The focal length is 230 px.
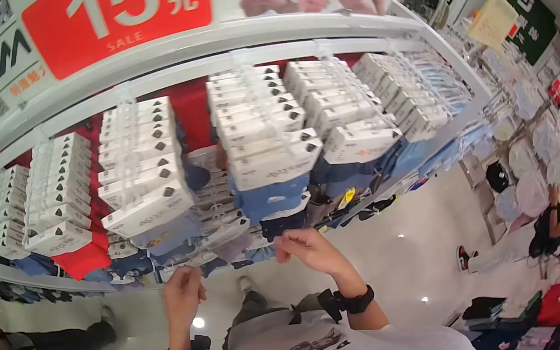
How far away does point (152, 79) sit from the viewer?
0.287 m

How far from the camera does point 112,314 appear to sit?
1056 millimetres

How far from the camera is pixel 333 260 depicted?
1.183ft

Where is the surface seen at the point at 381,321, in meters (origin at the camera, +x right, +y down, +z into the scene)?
(0.191, 0.274, 0.341)

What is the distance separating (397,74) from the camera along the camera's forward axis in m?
0.419

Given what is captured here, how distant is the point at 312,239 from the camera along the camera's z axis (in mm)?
377

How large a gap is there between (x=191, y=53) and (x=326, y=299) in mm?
495

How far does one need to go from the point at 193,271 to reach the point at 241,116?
11.37 inches

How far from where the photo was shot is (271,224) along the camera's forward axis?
1.950 ft

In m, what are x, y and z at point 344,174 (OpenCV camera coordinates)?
(0.109, 0.000, 0.384)

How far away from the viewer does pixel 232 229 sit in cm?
49.8

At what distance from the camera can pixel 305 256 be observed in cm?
35.9

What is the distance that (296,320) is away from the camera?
477 mm

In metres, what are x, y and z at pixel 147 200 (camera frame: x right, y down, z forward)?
(-0.159, 0.032, 0.248)

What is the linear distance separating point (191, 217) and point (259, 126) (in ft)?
0.574

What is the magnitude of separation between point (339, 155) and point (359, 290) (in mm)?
238
